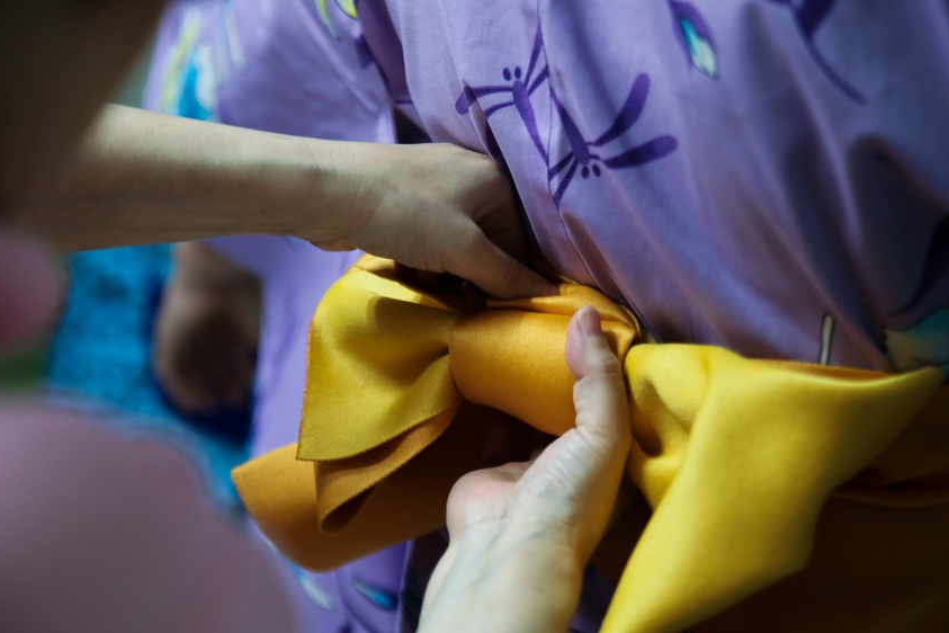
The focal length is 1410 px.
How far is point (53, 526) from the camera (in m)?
0.438
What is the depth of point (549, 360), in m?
0.655
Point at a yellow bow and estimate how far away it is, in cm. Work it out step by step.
Position in the image: (511, 360)
Opposite edges: (303, 417), (883, 451)
Span in the image = √((883 − 303)² + (451 − 417)²) = 581 px
Real span ≈ 27.0 cm
Distance = focal length × real span / span in the image = 1410 × 27.0 / 581 = 65.5 cm
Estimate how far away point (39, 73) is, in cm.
41.9
